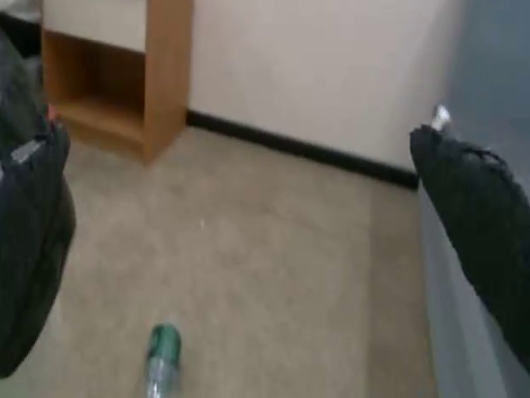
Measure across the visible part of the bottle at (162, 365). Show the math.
Physical size ≈ 5.5 cm
Opposite edges: (146, 364), (179, 367)
Size in pixels = √((179 - 146)² + (367 - 364)²) = 33 px
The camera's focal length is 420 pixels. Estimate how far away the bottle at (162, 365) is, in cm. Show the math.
Distance from the camera = focal length × physical size / size in pixels = 420 × 5.5 / 33 = 70.0 cm
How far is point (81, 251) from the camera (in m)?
0.98
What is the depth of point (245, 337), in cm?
81.8
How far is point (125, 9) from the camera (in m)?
1.22
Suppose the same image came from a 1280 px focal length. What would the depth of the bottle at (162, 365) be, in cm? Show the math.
Distance from the camera = focal length × physical size / size in pixels = 1280 × 5.5 / 33 = 213.3 cm
